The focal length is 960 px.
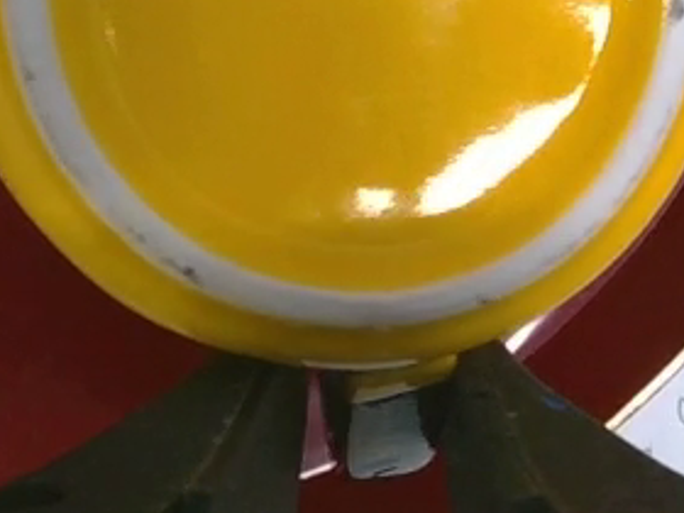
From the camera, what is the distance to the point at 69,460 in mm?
86

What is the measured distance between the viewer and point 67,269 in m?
0.181

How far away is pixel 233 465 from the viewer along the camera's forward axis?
0.276 ft

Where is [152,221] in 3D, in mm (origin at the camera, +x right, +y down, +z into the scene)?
(-21, -4, 105)

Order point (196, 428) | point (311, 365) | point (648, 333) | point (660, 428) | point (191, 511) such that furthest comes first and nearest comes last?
point (660, 428) → point (648, 333) → point (311, 365) → point (196, 428) → point (191, 511)

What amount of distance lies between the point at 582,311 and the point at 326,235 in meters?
0.096

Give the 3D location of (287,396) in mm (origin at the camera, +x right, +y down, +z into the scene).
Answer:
(-7, 17, 119)

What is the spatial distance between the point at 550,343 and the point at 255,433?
0.106 m

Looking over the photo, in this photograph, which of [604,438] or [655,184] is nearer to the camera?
[604,438]

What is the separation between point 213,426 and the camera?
0.307 feet

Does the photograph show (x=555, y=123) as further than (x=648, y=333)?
No

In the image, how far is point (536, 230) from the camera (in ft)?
0.358

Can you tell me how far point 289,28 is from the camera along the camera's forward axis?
0.340 feet

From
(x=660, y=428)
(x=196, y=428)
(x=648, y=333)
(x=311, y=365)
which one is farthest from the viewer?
(x=660, y=428)

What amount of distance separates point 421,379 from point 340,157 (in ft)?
0.116

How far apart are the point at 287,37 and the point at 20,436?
0.380 ft

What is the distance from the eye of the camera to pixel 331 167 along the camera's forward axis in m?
0.107

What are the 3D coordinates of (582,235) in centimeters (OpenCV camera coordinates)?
(2.8, -0.2, 11.1)

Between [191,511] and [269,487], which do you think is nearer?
[191,511]

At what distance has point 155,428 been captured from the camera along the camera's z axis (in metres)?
0.094

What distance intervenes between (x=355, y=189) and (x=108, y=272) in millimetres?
29

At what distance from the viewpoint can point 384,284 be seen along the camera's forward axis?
10.8 centimetres
